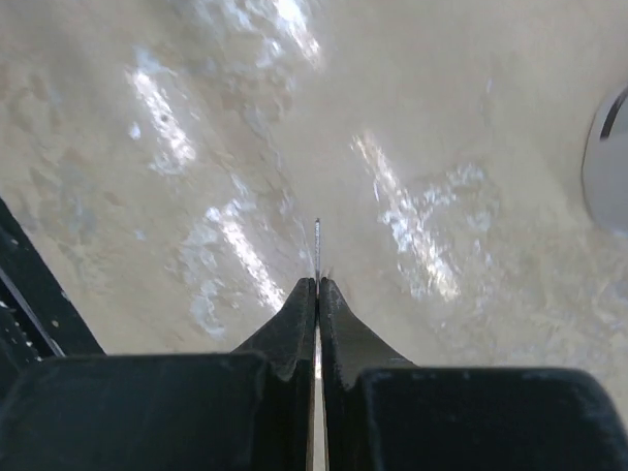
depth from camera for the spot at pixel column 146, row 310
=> about 11.4 inches
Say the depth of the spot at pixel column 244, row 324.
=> about 11.2 inches
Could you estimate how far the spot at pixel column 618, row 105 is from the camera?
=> about 9.2 inches
